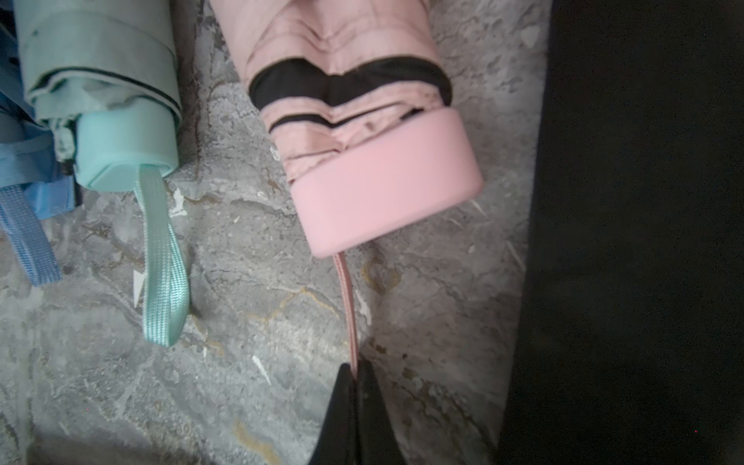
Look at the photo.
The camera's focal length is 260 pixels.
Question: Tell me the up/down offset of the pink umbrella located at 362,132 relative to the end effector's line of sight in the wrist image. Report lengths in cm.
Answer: Moving 7.8 cm up aligns it.

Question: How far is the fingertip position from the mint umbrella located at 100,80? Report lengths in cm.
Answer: The mint umbrella located at 100,80 is 13.7 cm away.

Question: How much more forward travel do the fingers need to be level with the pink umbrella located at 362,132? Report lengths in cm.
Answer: 0.9 cm ahead.

